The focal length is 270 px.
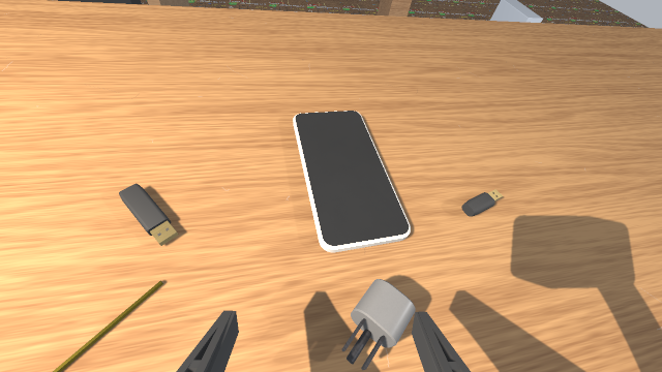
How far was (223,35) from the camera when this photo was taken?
351 millimetres

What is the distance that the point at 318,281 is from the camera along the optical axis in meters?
0.18

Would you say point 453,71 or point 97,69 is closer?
point 97,69

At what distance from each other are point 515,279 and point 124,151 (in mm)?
318

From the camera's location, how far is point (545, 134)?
0.30m

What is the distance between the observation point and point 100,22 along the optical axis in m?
0.34

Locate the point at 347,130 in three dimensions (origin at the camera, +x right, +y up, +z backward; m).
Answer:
(0.015, 0.052, -0.257)

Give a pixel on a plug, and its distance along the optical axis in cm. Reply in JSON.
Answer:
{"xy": [481, 203], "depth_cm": 22.1}

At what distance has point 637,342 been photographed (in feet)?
0.59

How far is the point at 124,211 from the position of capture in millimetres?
192

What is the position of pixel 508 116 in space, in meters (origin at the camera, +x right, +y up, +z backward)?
(0.208, 0.082, -0.317)

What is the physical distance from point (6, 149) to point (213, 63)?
191mm

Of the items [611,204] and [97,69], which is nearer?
[611,204]

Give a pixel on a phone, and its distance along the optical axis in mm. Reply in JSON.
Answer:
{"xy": [348, 183], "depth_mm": 219}

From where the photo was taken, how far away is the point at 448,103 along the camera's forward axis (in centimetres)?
31.8

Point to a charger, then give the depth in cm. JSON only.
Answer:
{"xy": [380, 319], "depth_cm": 14.1}

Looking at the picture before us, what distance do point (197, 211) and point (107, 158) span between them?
0.09 meters

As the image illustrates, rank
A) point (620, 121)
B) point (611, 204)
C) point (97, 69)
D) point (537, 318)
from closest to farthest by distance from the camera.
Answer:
point (537, 318) < point (611, 204) < point (97, 69) < point (620, 121)

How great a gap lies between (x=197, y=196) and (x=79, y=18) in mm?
328

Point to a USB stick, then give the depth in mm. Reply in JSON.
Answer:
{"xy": [148, 213], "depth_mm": 183}

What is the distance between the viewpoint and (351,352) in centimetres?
14.7
